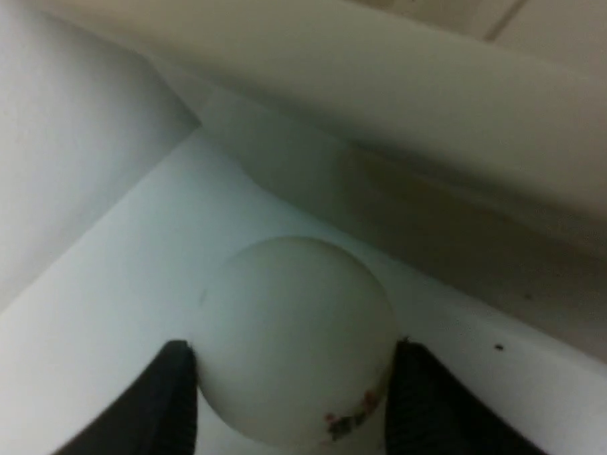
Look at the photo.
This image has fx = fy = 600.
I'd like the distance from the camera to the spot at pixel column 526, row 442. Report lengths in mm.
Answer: about 83 millimetres
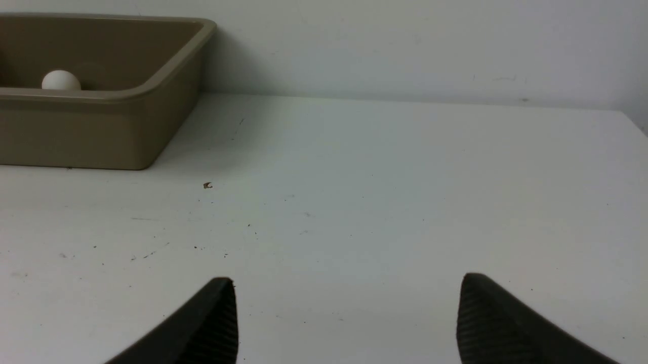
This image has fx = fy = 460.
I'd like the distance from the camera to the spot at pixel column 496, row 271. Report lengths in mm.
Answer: about 341 millimetres
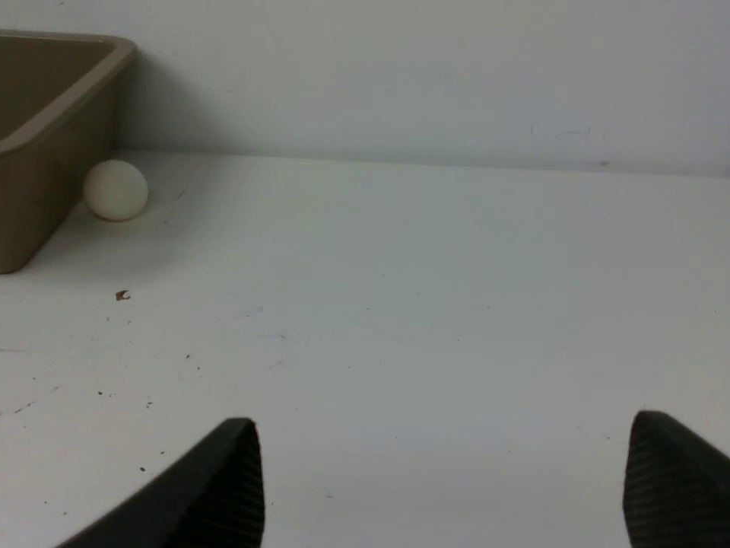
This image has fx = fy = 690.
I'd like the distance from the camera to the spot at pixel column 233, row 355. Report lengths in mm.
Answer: about 379 millimetres
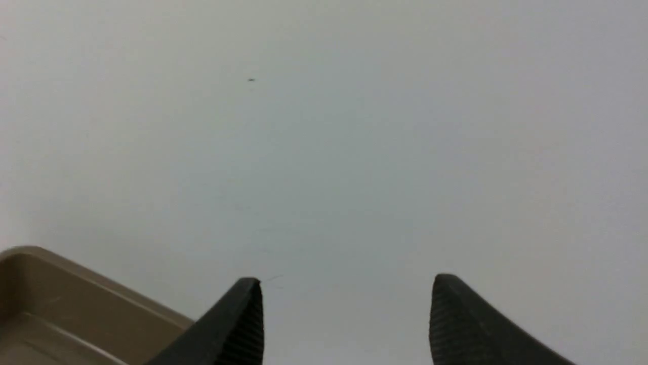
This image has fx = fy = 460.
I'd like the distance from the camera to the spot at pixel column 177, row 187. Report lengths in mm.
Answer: about 456 millimetres
